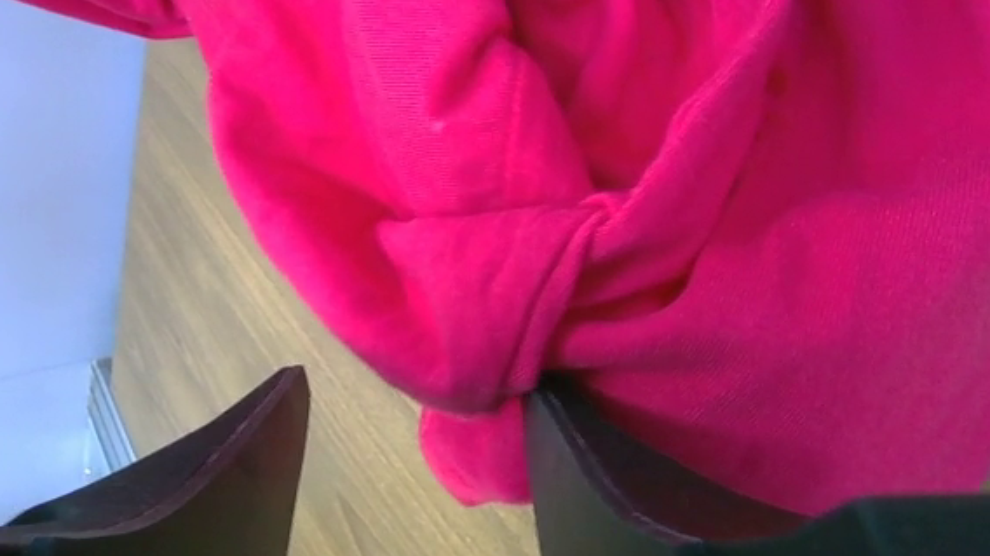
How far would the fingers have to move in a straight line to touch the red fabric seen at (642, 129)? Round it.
7cm
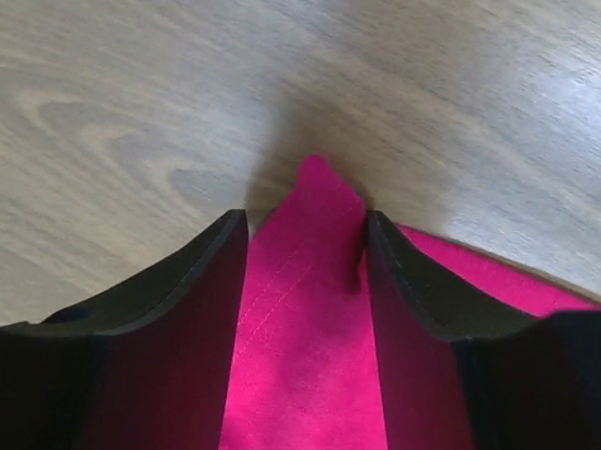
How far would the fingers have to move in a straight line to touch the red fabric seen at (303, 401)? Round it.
8cm
